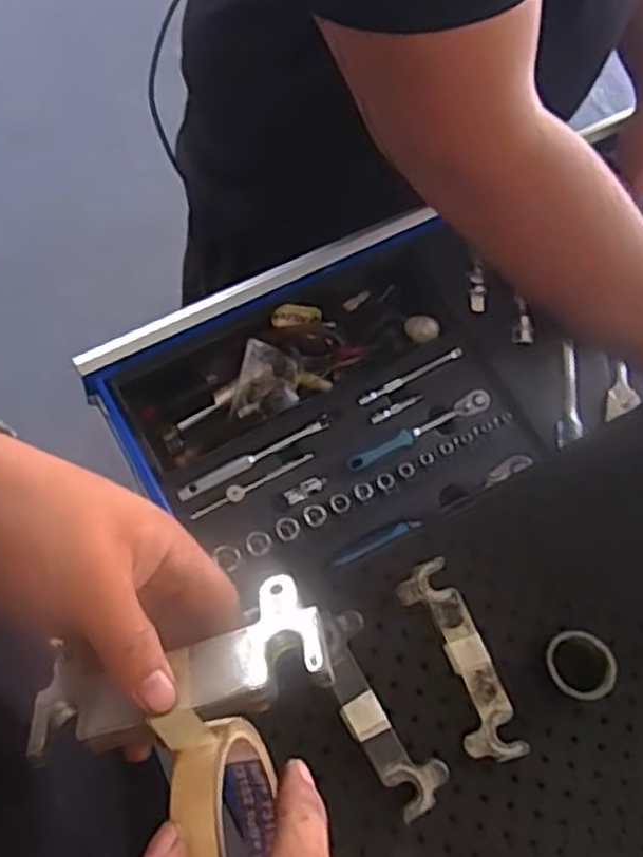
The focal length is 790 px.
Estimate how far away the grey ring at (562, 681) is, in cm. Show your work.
Opposite edges: (545, 665), (618, 665)
Physical size ≈ 4.4 cm
Size in the image = 618 - 545 = 73 px
Distance from the camera = focal length × physical size / size in the image = 790 × 4.4 / 73 = 47.6 cm
